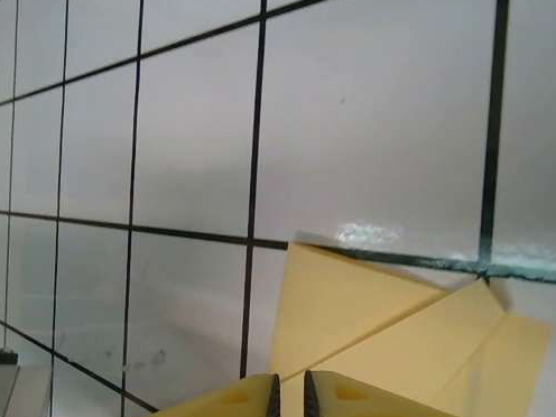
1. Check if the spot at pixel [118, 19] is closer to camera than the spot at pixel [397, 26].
No
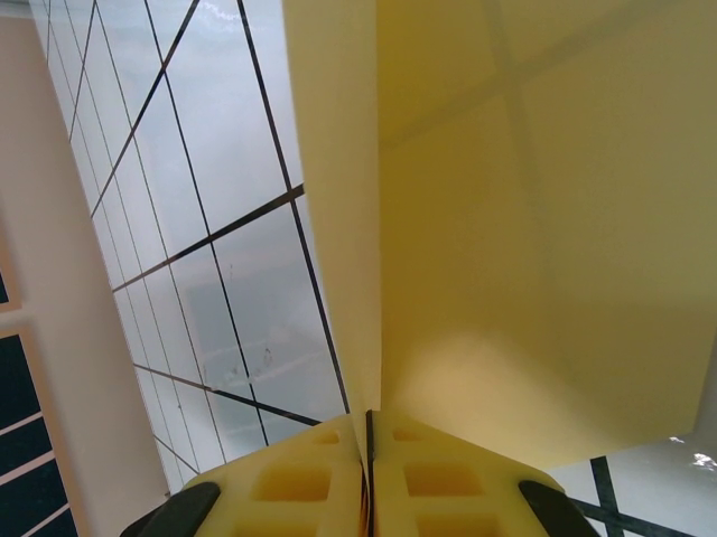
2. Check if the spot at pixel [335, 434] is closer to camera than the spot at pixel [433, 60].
Yes
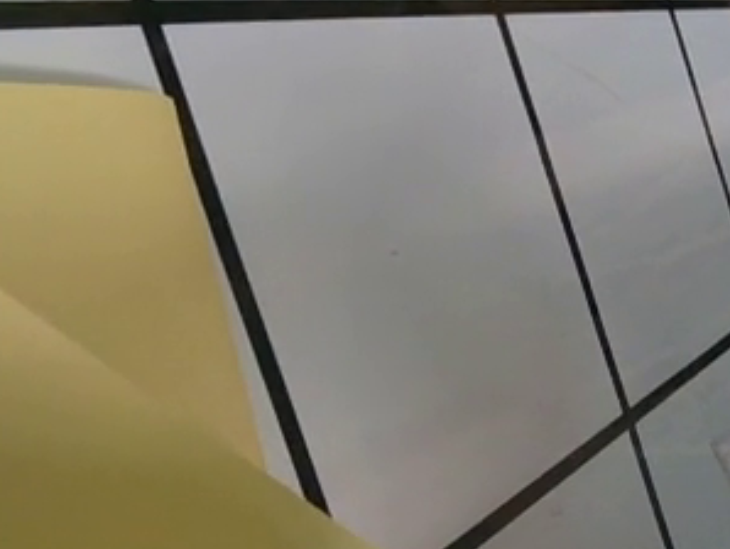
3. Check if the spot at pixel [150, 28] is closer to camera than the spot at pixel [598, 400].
Yes
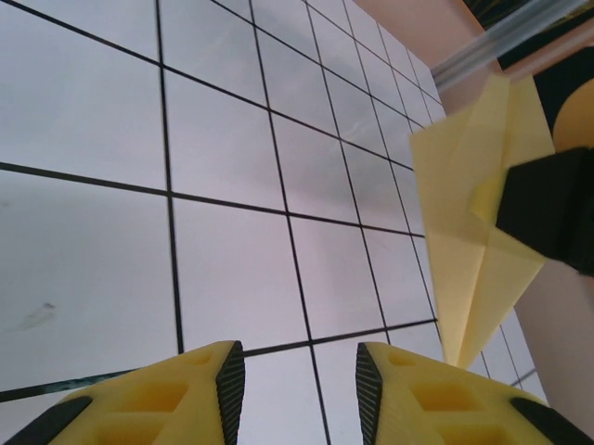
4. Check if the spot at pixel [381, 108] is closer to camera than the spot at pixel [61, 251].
No
